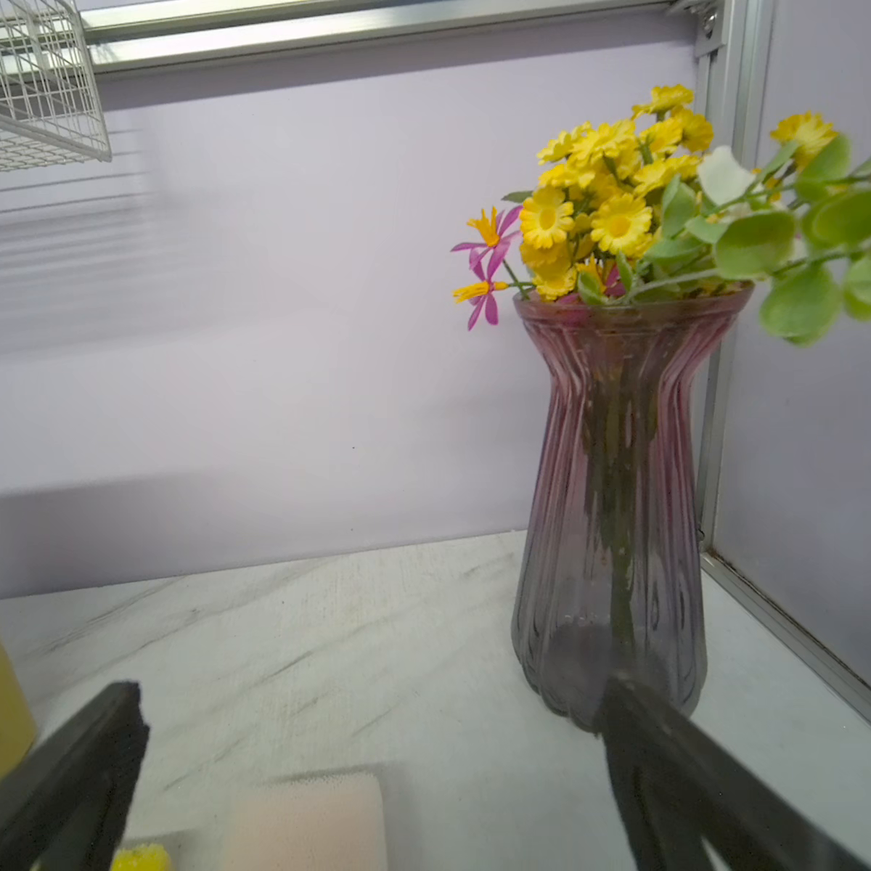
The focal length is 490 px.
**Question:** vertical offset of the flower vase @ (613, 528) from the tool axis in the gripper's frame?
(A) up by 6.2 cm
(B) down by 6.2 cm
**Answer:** B

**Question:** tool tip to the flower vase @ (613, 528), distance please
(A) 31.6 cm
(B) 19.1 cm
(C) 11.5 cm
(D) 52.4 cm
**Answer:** B

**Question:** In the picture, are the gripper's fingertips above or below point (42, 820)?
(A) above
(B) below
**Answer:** A

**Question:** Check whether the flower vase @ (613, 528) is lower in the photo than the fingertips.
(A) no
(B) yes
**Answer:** A

